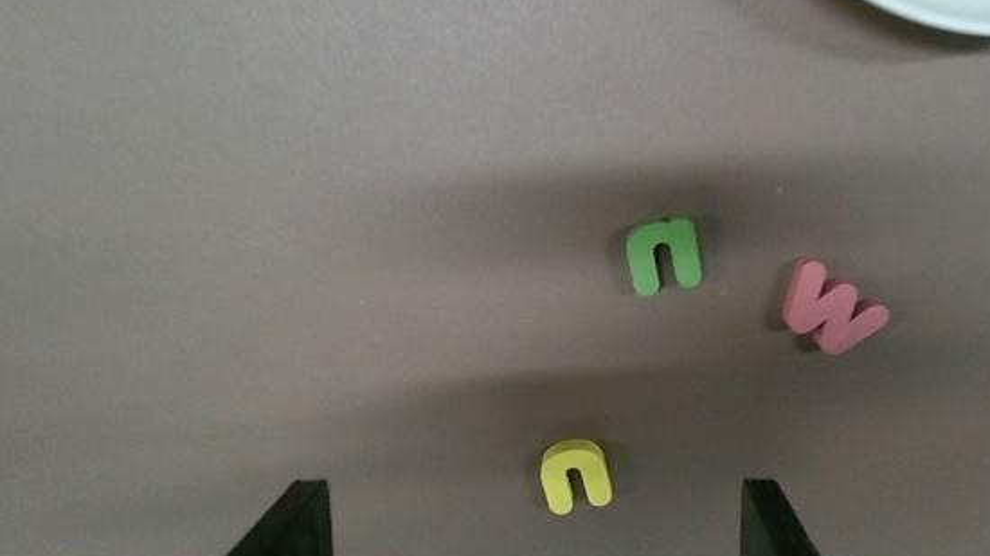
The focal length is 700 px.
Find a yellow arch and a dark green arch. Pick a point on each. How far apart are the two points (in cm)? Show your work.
Yellow arch: pixel (576, 452), depth ≈ 24.8 cm
Dark green arch: pixel (688, 249), depth ≈ 23.2 cm
Gap across the image ≈ 8.2 cm
Depth gap = 24.8 - 23.2 = 1.6 cm
Distance = √(gap across the image² + depth gap²) = √(8.2² + 1.6²) = 8.4 cm
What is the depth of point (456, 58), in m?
0.23
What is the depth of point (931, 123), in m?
0.23
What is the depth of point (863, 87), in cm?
22.9
